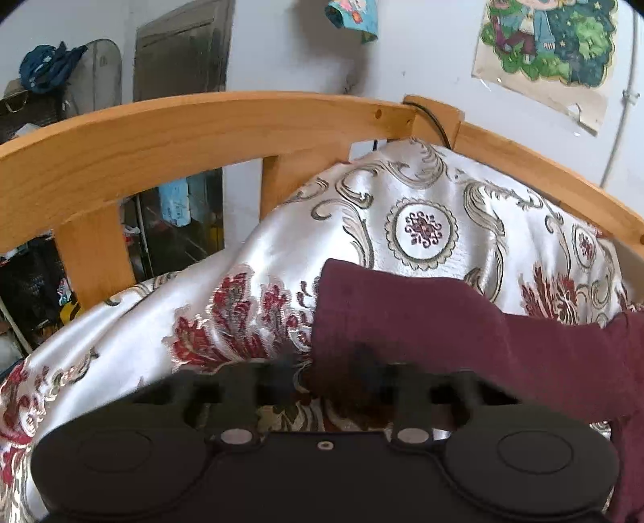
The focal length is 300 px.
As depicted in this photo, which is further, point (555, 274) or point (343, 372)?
point (555, 274)

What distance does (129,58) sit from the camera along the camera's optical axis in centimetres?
99.5

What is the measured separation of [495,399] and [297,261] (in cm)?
14.9

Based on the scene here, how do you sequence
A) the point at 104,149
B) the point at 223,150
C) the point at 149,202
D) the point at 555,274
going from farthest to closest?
the point at 149,202 > the point at 555,274 > the point at 223,150 > the point at 104,149

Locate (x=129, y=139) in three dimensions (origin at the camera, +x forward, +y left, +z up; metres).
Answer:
(0.128, 0.108, 0.077)

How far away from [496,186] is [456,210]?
0.095 meters

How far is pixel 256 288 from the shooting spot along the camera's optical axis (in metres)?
0.176

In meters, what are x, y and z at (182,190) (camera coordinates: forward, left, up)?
(1.059, 0.562, 0.344)

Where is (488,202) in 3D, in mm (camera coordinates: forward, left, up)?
(266, -164, 77)

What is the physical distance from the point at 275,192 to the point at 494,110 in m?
0.442

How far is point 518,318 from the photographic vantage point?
213 millimetres

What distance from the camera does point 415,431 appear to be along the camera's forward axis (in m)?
0.061

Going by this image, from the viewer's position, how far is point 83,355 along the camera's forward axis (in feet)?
0.371

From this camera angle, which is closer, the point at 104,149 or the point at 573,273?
the point at 104,149

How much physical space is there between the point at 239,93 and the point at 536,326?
0.996ft

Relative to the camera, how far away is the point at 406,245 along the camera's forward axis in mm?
236

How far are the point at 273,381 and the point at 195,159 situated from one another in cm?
15.8

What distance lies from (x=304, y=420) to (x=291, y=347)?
0.042 metres

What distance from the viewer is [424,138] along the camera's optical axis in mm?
442

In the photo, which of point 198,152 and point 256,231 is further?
point 256,231

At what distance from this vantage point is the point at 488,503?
0.036 meters

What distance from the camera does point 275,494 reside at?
0.043 m

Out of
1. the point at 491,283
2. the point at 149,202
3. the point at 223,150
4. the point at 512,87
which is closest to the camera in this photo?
the point at 223,150
